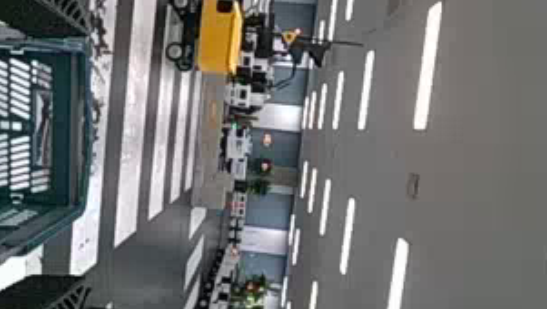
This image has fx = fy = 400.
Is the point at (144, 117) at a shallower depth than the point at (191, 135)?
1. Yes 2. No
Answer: 1
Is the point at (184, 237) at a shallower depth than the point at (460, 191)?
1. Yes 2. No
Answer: 2
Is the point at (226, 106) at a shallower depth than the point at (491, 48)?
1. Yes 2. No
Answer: 2
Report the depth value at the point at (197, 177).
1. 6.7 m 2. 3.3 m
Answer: 1
